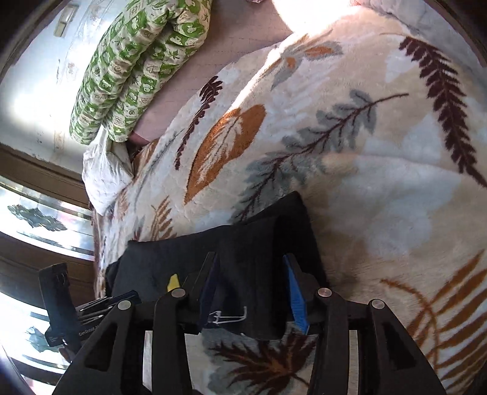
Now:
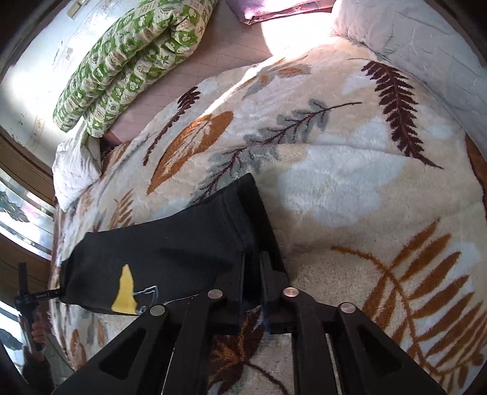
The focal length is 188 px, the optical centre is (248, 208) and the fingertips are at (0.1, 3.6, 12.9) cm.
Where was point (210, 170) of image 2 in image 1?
[249, 179]
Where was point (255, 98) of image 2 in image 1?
[286, 87]
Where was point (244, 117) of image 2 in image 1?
[278, 112]
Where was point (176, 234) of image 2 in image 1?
[222, 253]
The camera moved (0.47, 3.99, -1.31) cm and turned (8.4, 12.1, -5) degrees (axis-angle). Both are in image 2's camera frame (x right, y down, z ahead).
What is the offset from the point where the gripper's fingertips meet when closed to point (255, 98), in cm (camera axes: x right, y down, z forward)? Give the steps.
In image 1: (286, 87)
Lens distortion: large, but it has little effect on this depth
With the camera's turn undone = (286, 87) rotated by (-8.4, -12.1, 5) degrees = (253, 127)
Disparity in y = 127 - 98 = 29 px
Pixels from centre = 127 - 208 = -81 px
Depth = (focal length * move down - pixels from centre * move ahead) / disparity = (188 * 3.99 - (-81) * (-1.31)) / 29 = (750.12 - 106.11) / 29 = 644.01 / 29 = 22.2 cm
Right of the camera ≈ 1.0 cm
Down from the camera ≈ -15.0 cm
Offset = (right, down, depth) - fingertips = (1.0, -15.0, 22.2) - (0.1, 3.6, 12.9) = (0.9, -18.6, 9.3) cm
Would the fingertips close on that exact spot? no
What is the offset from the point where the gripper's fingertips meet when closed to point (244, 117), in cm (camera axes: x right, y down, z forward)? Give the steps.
In image 1: (278, 112)
Lens distortion: large, but it has little effect on this depth
With the camera's turn undone = (278, 112) rotated by (-8.4, -12.1, 5) degrees = (244, 147)
Disparity in y = 147 - 117 = 30 px
Pixels from centre = 147 - 208 = -61 px
Depth = (focal length * move down - pixels from centre * move ahead) / disparity = (188 * 3.99 - (-61) * (-1.31)) / 30 = (750.12 - 79.91) / 30 = 670.21 / 30 = 22.3 cm
Right of the camera ≈ -0.5 cm
Down from the camera ≈ -11.9 cm
Offset = (right, down, depth) - fingertips = (-0.5, -11.9, 22.3) - (0.1, 3.6, 12.9) = (-0.6, -15.5, 9.4) cm
Would the fingertips close on that exact spot? no
